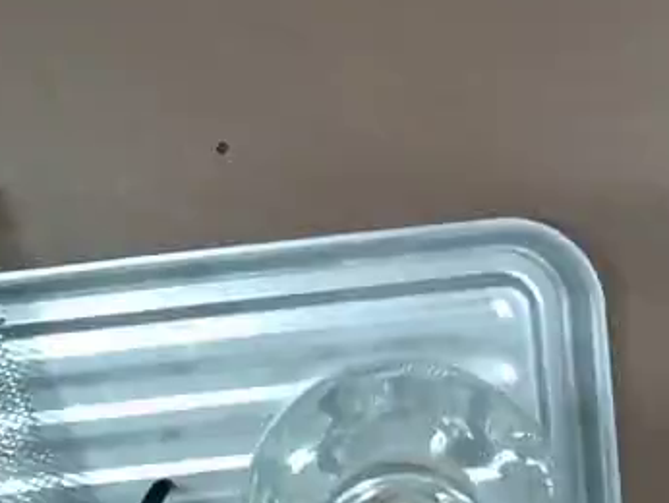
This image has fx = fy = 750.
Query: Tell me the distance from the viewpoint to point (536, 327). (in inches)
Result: 8.5
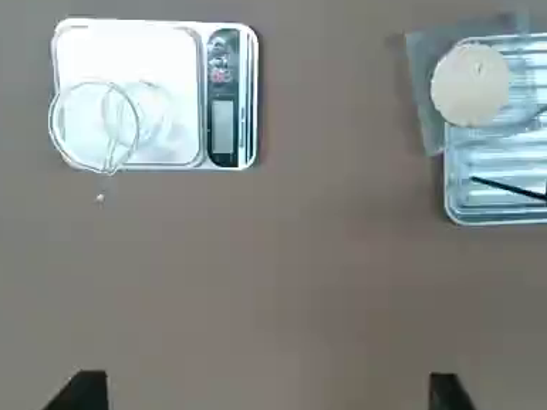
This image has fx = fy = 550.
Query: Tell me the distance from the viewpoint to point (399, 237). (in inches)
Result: 24.0
